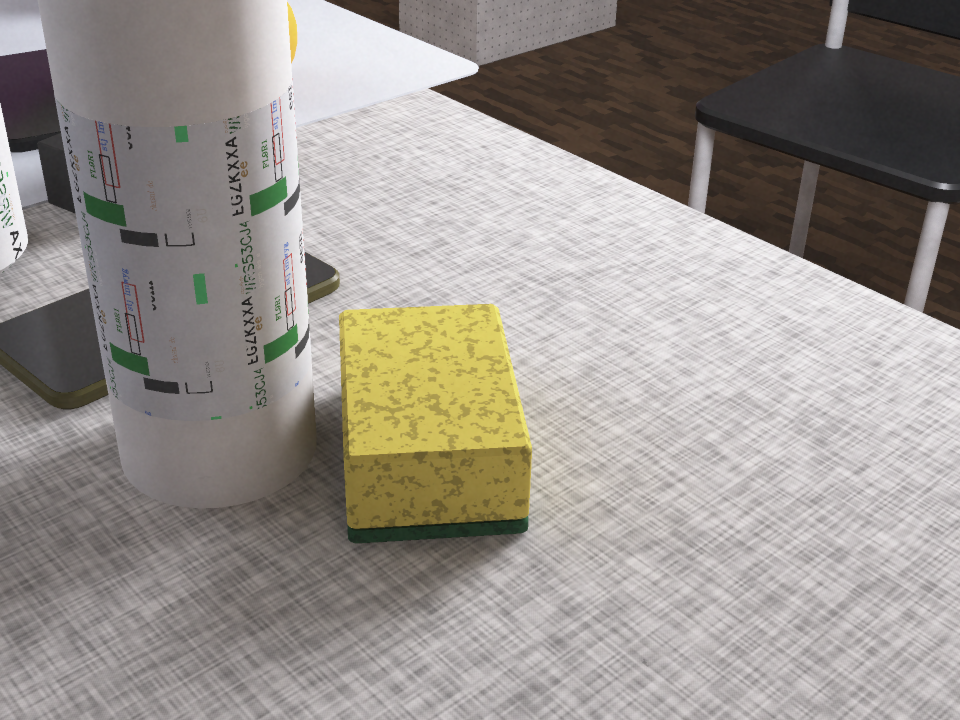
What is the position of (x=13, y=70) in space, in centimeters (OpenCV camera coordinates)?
(-30.1, -18.7, 79.9)

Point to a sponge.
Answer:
(431,425)

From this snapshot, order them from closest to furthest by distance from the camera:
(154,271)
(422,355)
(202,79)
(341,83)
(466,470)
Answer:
(202,79) → (154,271) → (466,470) → (422,355) → (341,83)

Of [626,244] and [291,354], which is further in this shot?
[626,244]

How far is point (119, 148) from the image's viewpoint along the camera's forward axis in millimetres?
380

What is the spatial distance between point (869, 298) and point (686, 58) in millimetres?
2939

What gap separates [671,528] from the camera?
45.2 cm

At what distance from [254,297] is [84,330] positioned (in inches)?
6.21

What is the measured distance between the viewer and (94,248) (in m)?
0.410

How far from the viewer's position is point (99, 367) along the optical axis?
0.519 m

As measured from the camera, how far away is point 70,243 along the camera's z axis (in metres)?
0.626

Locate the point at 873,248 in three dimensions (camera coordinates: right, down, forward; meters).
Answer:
(0.791, -0.224, 2.492)

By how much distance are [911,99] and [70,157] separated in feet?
5.775

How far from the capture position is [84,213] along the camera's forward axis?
40.5 centimetres

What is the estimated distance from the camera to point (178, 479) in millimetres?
450

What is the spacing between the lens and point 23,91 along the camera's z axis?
76.9 centimetres

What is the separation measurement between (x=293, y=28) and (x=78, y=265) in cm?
24.4

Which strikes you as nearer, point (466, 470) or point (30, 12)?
point (466, 470)
